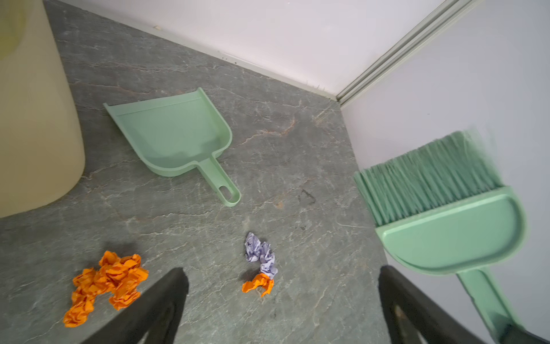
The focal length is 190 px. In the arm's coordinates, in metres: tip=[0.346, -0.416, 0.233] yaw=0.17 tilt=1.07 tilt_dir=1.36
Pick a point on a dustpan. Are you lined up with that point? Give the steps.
Dustpan: at (176, 130)
Going straight down, the gripper lands at: (183, 281)
Error right in the image ≈ -0.053 m
Error up in the image ≈ 0.200 m
Image right, in the arm's axes = (cos(yaw), sin(yaw)) = (cos(0.17), sin(0.17)) = (0.986, 0.169)
Image up, in the arm's axes = (-sin(yaw), cos(yaw)) = (-0.169, 0.986)
Move = error right × image right + error up × image up = -0.053 × (0.986, 0.169) + 0.200 × (-0.169, 0.986) = (-0.086, 0.188) m
New position = tip + move = (0.346, -0.416) + (-0.086, 0.188) = (0.260, -0.228) m
Length of the move = √((-0.086)² + 0.188²) = 0.207 m
Lined up (within 0.02 m)? 0.207 ≥ 0.02, so no
